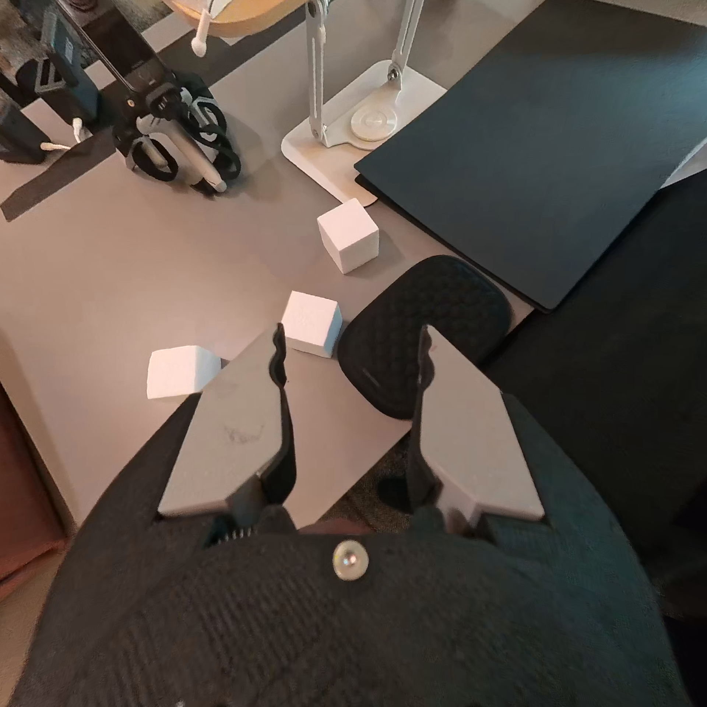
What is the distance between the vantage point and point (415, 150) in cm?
37.8

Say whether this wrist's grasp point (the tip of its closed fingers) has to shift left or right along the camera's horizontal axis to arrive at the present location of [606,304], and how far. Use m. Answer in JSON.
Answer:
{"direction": "right", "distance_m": 0.213}

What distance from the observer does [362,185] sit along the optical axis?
38.1 cm

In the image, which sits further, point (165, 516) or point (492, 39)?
point (492, 39)

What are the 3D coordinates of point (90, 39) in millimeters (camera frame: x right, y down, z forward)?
(-244, -291, 275)

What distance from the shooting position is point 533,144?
0.365 meters

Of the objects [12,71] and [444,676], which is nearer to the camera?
[444,676]

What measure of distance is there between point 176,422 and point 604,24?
2.282 ft

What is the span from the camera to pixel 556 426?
0.180 meters

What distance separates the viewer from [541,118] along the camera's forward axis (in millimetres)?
375

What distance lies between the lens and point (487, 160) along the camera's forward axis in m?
0.366

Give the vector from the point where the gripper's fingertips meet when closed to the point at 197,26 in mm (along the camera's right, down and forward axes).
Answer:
(-119, -235, 74)

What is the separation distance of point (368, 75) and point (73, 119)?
438 millimetres

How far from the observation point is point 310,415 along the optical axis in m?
0.314

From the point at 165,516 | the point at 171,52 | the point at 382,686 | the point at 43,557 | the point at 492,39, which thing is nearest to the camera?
the point at 382,686

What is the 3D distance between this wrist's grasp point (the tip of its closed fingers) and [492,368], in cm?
20.4

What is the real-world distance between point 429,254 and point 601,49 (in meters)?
0.375

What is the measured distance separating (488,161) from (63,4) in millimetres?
448

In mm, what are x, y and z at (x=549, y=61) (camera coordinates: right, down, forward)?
(265, -395, 400)

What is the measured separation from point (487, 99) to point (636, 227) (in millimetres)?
249

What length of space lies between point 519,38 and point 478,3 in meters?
0.107

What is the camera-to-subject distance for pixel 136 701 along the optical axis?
3.7 cm

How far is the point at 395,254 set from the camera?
1.172ft

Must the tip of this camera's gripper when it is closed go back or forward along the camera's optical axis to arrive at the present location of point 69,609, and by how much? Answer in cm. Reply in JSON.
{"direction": "back", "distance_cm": 10.5}

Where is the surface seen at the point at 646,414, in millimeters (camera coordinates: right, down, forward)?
(143, 30, 145)

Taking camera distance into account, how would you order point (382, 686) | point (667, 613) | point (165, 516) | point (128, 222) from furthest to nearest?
point (128, 222)
point (667, 613)
point (165, 516)
point (382, 686)

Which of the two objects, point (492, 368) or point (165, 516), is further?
point (492, 368)
